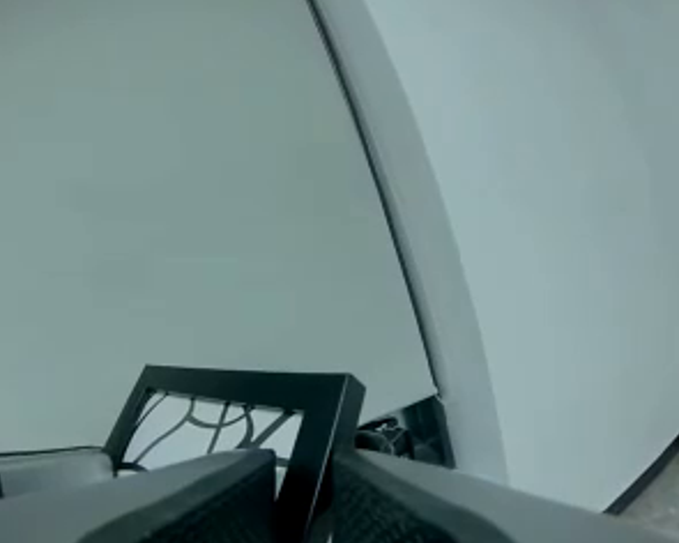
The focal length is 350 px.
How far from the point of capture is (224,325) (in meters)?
0.748

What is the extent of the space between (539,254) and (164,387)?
83.8cm

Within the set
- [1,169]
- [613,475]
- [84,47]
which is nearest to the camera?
[1,169]

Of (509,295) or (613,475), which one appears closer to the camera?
(509,295)

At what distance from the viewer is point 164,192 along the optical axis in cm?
73.5

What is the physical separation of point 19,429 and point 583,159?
1605 millimetres

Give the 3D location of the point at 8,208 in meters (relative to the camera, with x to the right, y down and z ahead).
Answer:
(-0.781, -0.160, 0.619)

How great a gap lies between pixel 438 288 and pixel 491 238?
0.548 feet

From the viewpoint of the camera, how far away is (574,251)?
0.809 metres

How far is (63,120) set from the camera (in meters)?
0.673

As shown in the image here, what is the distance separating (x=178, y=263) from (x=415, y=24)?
799 mm

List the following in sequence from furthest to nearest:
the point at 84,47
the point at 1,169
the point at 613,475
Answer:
the point at 613,475, the point at 84,47, the point at 1,169

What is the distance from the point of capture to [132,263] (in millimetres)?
701

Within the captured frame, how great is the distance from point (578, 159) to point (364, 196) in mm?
608

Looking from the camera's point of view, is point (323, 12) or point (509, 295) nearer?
point (509, 295)

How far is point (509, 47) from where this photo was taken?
32.52 inches

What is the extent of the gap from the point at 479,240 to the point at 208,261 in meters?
0.599

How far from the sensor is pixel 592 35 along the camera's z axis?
0.967 m

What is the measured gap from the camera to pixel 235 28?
2.701 ft

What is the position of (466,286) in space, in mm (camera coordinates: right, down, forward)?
(267, 30, 717)

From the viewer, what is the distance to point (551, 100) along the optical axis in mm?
844

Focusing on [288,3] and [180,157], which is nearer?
[180,157]

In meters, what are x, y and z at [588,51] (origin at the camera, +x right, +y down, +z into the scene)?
(0.841, -0.738, 0.939)
